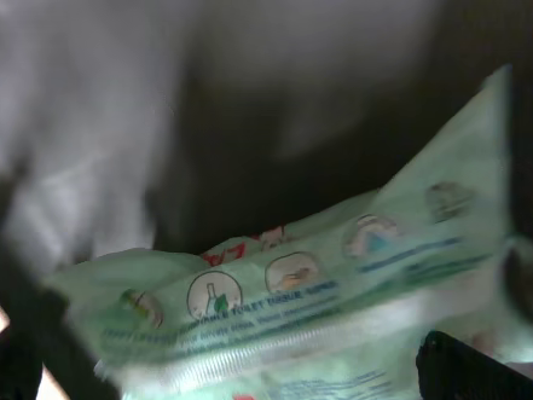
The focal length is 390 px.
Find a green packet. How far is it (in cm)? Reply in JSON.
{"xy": [261, 343], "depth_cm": 9.4}
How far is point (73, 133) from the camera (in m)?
0.119
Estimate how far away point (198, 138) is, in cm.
11.5
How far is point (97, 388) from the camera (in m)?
0.143
